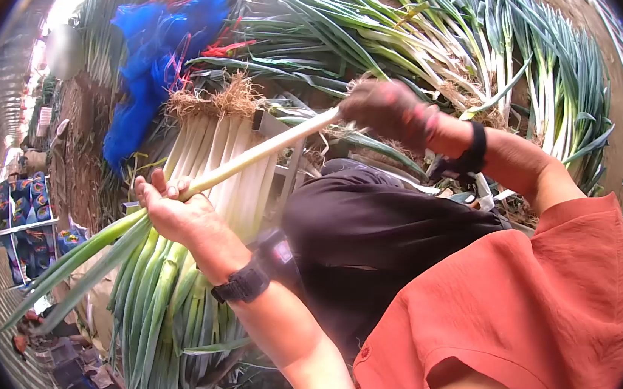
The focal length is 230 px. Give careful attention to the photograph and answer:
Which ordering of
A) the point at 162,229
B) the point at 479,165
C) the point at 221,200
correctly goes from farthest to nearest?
the point at 221,200 → the point at 479,165 → the point at 162,229

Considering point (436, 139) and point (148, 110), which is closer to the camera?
point (436, 139)

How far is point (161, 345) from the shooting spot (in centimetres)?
31.7

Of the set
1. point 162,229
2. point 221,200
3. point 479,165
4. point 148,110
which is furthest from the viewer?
point 148,110

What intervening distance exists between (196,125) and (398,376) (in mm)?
555

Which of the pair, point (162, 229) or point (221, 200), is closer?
point (162, 229)

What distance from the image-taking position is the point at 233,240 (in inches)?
9.57

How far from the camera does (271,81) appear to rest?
2.392 feet

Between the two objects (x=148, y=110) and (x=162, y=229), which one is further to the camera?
(x=148, y=110)

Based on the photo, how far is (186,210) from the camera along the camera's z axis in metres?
0.218

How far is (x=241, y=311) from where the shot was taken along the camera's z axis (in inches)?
8.88

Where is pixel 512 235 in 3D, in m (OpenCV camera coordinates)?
(0.199, 0.039, 0.162)

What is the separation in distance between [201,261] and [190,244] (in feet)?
0.069

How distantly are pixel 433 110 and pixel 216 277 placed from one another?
32.2 cm

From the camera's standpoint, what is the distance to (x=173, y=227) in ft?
0.684

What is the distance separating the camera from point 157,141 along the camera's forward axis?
85.4 cm

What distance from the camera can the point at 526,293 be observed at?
0.404ft

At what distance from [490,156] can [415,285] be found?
18.5cm

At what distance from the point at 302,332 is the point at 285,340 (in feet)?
0.072

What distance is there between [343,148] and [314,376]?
59.3 cm

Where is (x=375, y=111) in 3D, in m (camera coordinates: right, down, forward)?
(0.071, -0.093, 0.240)

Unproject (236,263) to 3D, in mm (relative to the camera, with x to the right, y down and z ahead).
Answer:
(-79, 72, 228)

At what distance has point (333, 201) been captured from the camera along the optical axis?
0.892 feet
